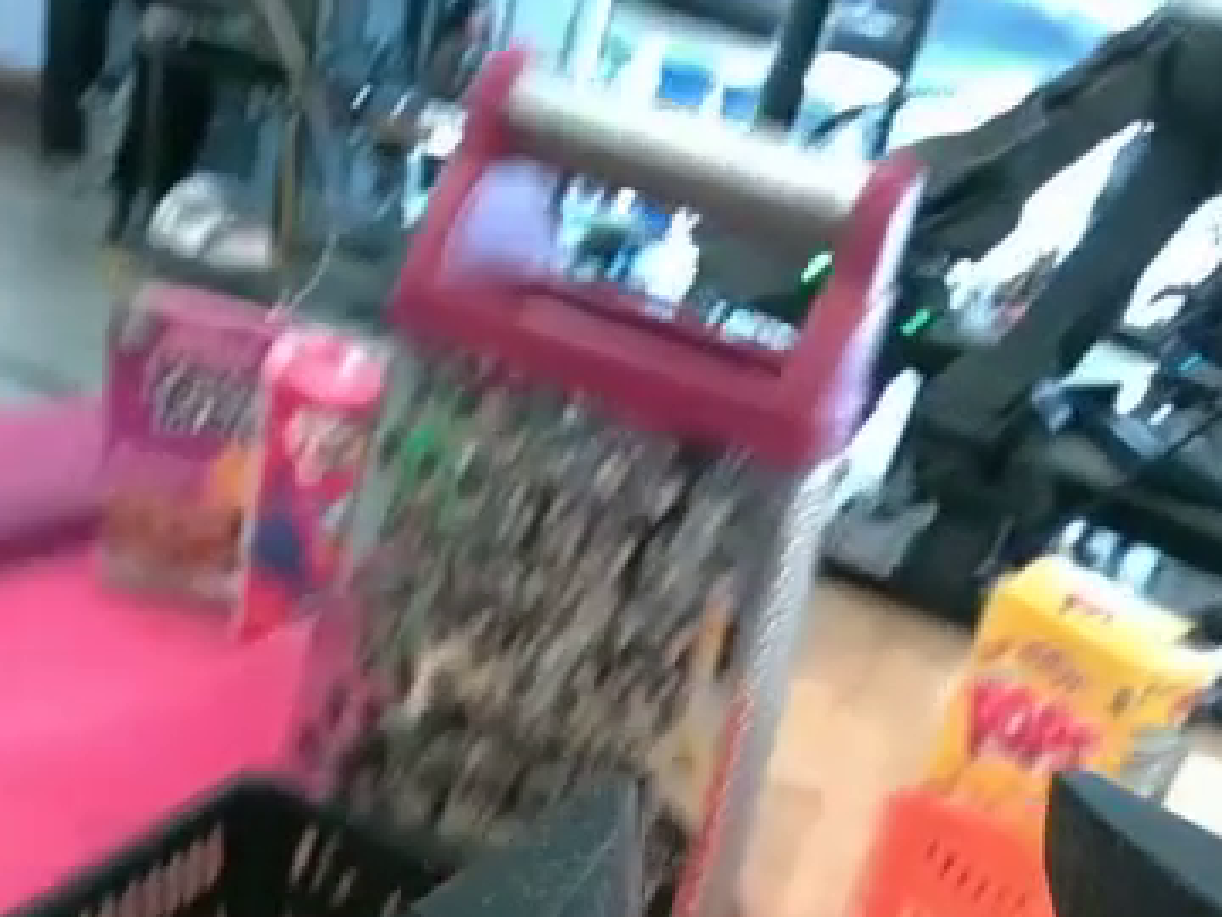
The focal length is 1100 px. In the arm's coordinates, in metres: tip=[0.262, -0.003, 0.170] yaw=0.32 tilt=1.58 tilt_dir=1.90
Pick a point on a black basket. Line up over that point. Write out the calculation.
Black basket: pixel (263, 881)
Going straight down, the gripper lands: below the picture
Offset right in the picture ≈ -0.099 m
Offset up in the picture ≈ 0.154 m
Picture right, in the arm's axes = (cos(yaw), sin(yaw)) = (cos(0.32), sin(0.32)) = (0.949, 0.315)
Picture up, in the arm's axes = (-sin(yaw), cos(yaw)) = (-0.315, 0.949)
Move = offset right · picture right + offset up · picture up = -0.099 · (0.949, 0.315) + 0.154 · (-0.315, 0.949) = (-0.142, 0.115) m
Goal = tip + move = (0.262, -0.003) + (-0.142, 0.115) = (0.120, 0.112) m
Distance to move = √((-0.142)² + 0.115²) = 0.183 m
Lined up already (within 0.02 m)? 0.183 ≥ 0.02, so no
